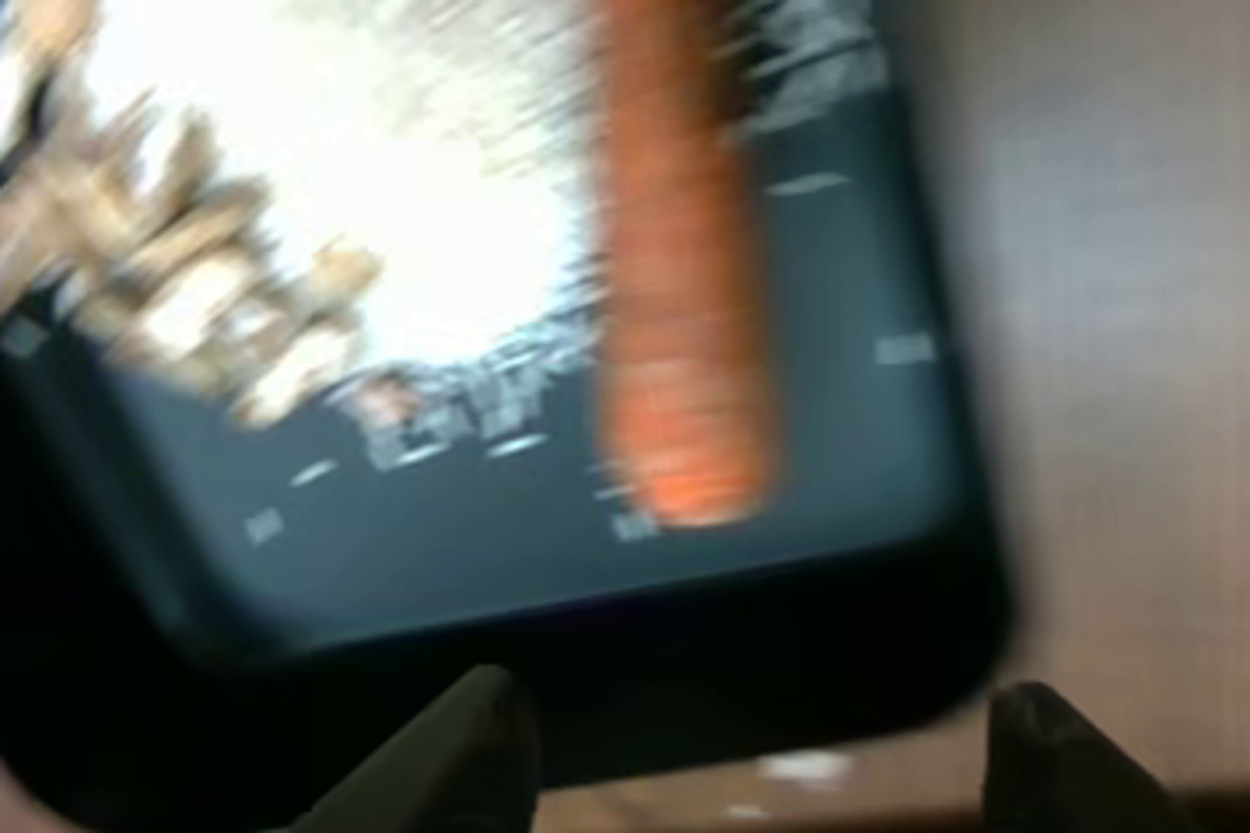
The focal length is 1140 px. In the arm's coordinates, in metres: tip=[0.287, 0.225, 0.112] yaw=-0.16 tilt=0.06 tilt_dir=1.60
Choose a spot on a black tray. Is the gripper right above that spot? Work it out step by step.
Black tray: pixel (194, 617)
Where the gripper would land: (767, 314)
Error right in the image ≈ -0.120 m
Error up in the image ≈ -0.080 m
Image right, in the arm's axes = (cos(yaw), sin(yaw)) = (cos(-0.16), sin(-0.16)) = (0.987, -0.159)
Image up, in the arm's axes = (-sin(yaw), cos(yaw)) = (0.159, 0.987)
Move = error right · image right + error up · image up = -0.120 · (0.987, -0.159) + (-0.080) · (0.159, 0.987) = (-0.131, -0.060) m
Target = tip + move = (0.287, 0.225) + (-0.131, -0.060) = (0.156, 0.165) m
Length of the move = √((-0.131)² + (-0.060)²) = 0.144 m
Lined up (within 0.02 m)? 0.144 ≥ 0.02, so no
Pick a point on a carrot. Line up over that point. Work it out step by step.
Carrot: pixel (684, 334)
Where the gripper would land: (767, 314)
Error right in the image ≈ -0.013 m
Error up in the image ≈ 0.000 m
Image right, in the arm's axes = (cos(yaw), sin(yaw)) = (cos(-0.16), sin(-0.16)) = (0.987, -0.159)
Image up, in the arm's axes = (-sin(yaw), cos(yaw)) = (0.159, 0.987)
Move = error right · image right + error up · image up = -0.013 · (0.987, -0.159) + 0.000 · (0.159, 0.987) = (-0.013, 0.002) m
Target = tip + move = (0.287, 0.225) + (-0.013, 0.002) = (0.274, 0.227) m
Length of the move = √((-0.013)² + 0.002²) = 0.013 m
Lined up before moving (within 0.02 m)? 0.013 < 0.02, so yes
